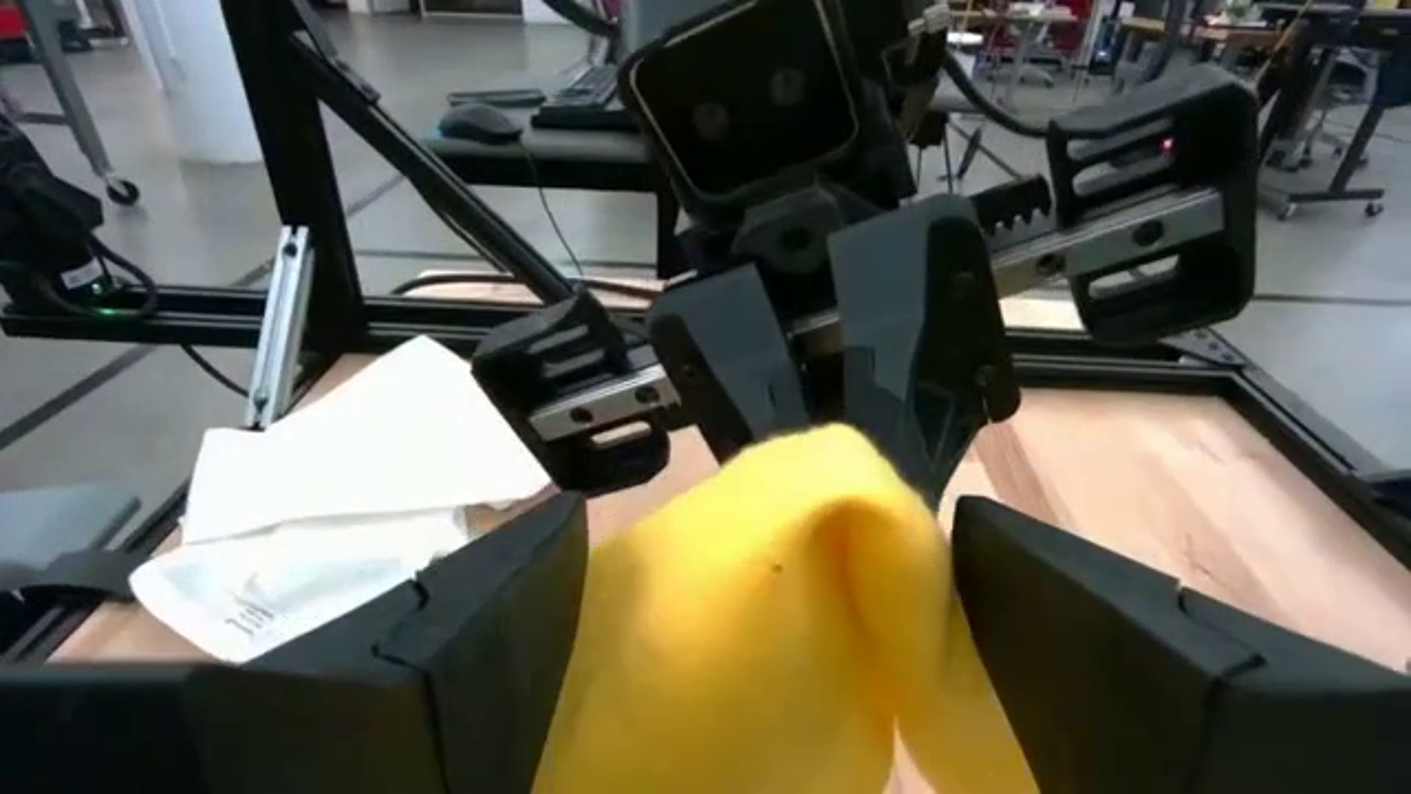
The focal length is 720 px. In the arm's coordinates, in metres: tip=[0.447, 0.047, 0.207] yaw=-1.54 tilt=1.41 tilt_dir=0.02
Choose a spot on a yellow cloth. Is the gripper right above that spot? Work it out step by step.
Yellow cloth: at (777, 642)
Spot straight below the gripper: (775, 522)
Gap right in the image ≈ -0.002 m
Gap up in the image ≈ -0.020 m
Image right, in the arm's axes = (cos(yaw), sin(yaw)) = (cos(-1.54), sin(-1.54)) = (0.031, -1.000)
Image up, in the arm's axes = (-sin(yaw), cos(yaw)) = (1.000, 0.031)
Move = gap right · image right + gap up · image up = -0.002 · (0.031, -1.000) + (-0.020) · (1.000, 0.031) = (-0.020, 0.001) m
Target = tip + move = (0.447, 0.047) + (-0.020, 0.001) = (0.427, 0.048) m
Distance to move = √((-0.020)² + 0.001²) = 0.02002 m
Lined up (within 0.02 m)? 0.02002 ≥ 0.02, so no
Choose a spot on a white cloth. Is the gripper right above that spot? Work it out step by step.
White cloth: at (331, 495)
Spot straight below the gripper: (775, 522)
Gap right in the image ≈ -0.209 m
Gap up in the image ≈ 0.227 m
Image right, in the arm's axes = (cos(yaw), sin(yaw)) = (cos(-1.54), sin(-1.54)) = (0.031, -1.000)
Image up, in the arm's axes = (-sin(yaw), cos(yaw)) = (1.000, 0.031)
Move = gap right · image right + gap up · image up = -0.209 · (0.031, -1.000) + 0.227 · (1.000, 0.031) = (0.221, 0.216) m
Target = tip + move = (0.447, 0.047) + (0.221, 0.216) = (0.668, 0.263) m
Distance to move = √(0.221² + 0.216²) = 0.309 m
Lined up (within 0.02 m)? 0.309 ≥ 0.02, so no
